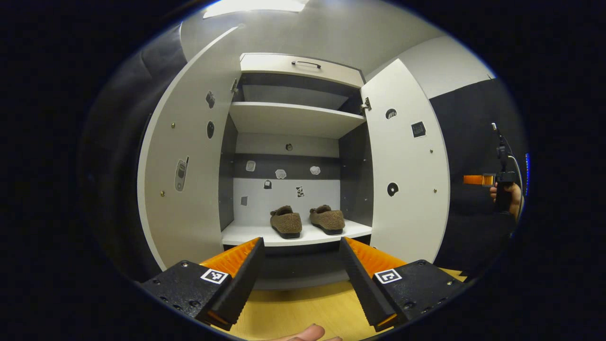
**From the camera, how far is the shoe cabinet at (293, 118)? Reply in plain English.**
I'd estimate 0.507 m.

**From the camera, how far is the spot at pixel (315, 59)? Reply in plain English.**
I'd estimate 0.460 m.

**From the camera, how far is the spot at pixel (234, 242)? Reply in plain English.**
I'd estimate 0.341 m.

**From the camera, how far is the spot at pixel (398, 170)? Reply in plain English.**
I'd estimate 0.341 m.

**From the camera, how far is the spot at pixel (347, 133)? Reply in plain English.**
I'd estimate 0.629 m.

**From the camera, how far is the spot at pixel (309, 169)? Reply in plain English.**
I'd estimate 0.677 m.

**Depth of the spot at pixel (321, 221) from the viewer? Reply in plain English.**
Roughly 0.447 m.

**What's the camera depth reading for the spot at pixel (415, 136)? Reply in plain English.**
0.277 m or so.

